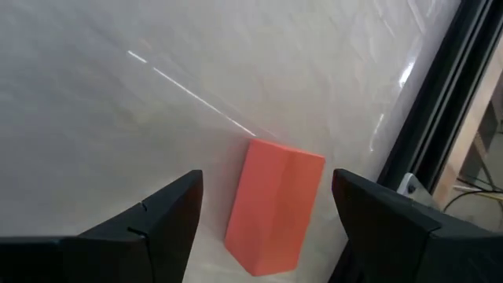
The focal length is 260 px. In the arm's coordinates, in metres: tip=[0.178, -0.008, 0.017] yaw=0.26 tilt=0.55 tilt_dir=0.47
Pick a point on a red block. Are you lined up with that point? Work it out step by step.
Red block: at (281, 170)
Where the gripper would land: (238, 160)
Error right in the image ~ 0.010 m
Error up in the image ~ 0.002 m
Image right, in the arm's axes = (cos(yaw), sin(yaw)) = (cos(0.26), sin(0.26)) = (0.966, 0.257)
Image up, in the arm's axes = (-sin(yaw), cos(yaw)) = (-0.257, 0.966)
Move = error right * image right + error up * image up = 0.010 * (0.966, 0.257) + 0.002 * (-0.257, 0.966) = (0.009, 0.005) m
Goal = tip + move = (0.178, -0.008) + (0.009, 0.005) = (0.187, -0.003) m
Length of the move = sqrt(0.009**2 + 0.005**2) = 0.010 m
Lined up (within 0.02 m)? 0.010 < 0.02, so yes
